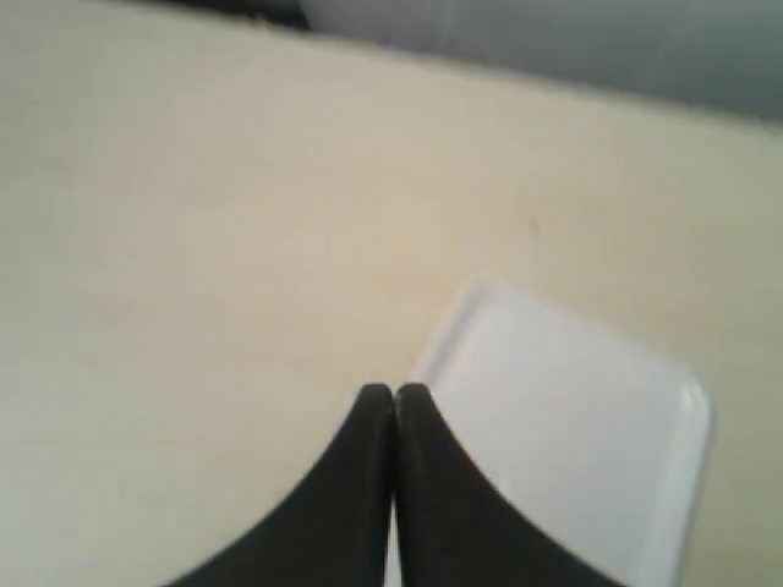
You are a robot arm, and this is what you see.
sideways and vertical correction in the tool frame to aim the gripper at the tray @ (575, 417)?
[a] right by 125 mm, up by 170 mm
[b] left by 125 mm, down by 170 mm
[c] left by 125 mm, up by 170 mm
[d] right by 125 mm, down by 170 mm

[d] right by 125 mm, down by 170 mm

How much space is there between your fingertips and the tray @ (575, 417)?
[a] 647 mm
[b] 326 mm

[b] 326 mm

